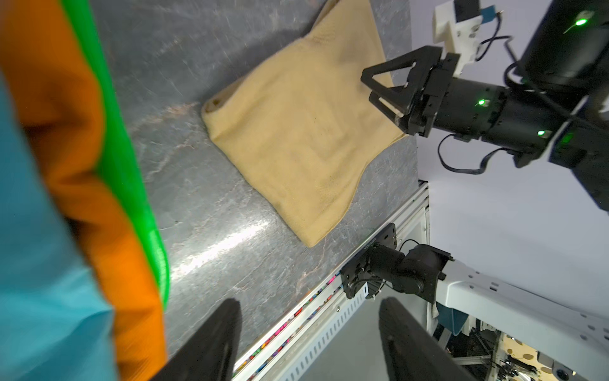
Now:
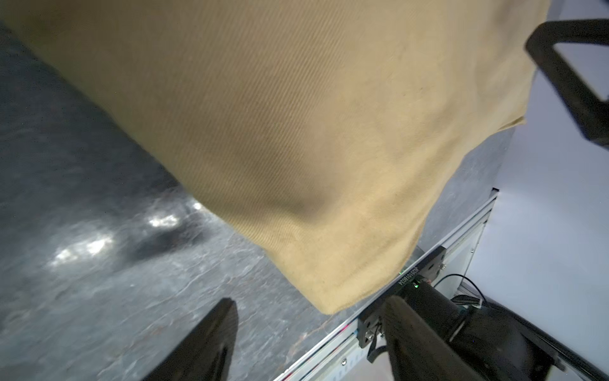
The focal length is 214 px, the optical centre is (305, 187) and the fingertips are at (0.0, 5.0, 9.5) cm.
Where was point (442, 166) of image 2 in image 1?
[352, 161]
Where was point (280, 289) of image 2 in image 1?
[285, 236]
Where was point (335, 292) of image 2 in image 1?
[312, 228]
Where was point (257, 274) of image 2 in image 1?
[273, 225]
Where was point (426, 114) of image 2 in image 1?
[335, 139]
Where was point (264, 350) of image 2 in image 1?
[282, 278]
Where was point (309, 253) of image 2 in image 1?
[294, 203]
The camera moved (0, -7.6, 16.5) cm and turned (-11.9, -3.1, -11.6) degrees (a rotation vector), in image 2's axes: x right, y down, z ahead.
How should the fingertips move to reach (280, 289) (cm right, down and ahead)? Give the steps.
Same point in image 1: (285, 236)
Lens distortion: small
Corrected for the turn = (285, 236) rotated by (11.9, 3.1, 11.6) degrees = (292, 187)
Disparity in y = 187 − 289 = -102 px
Pixels from centre = 187 − 187 = 0 px
Depth = (focal length × move down − pixels from centre × move ahead) / disparity = (214 × (-7.6) − 0 × 16.5) / (-102) = (-1626.4 − 0) / (-102) = -1626.4 / (-102) = 15.9 cm
Right of the camera ≈ -1.8 cm
Down from the camera ≈ 7.1 cm
Offset = (right, down, depth) − fingertips = (-1.8, 7.1, 15.9) − (0.0, 5.0, 9.5) = (-1.8, 2.1, 6.4) cm
Is that point where the fingertips would close? no
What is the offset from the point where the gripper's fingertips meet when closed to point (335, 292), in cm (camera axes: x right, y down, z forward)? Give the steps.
Same point in image 1: (312, 228)
Lens distortion: small
Corrected for the turn = (312, 228) rotated by (11.9, 3.1, 11.6) degrees = (320, 185)
Disparity in y = 185 − 292 = -107 px
Pixels from centre = 185 − 187 = -2 px
Depth = (focal length × move down − pixels from centre × move ahead) / disparity = (214 × (-7.6) − (-2) × 16.5) / (-107) = (-1626.4 − (-33)) / (-107) = -1593.4 / (-107) = 14.9 cm
Right of the camera ≈ 2.1 cm
Down from the camera ≈ 6.9 cm
Offset = (right, down, depth) − fingertips = (2.1, 6.9, 14.9) − (0.0, 5.0, 9.5) = (2.1, 1.9, 5.4) cm
Is that point where the fingertips would close? no
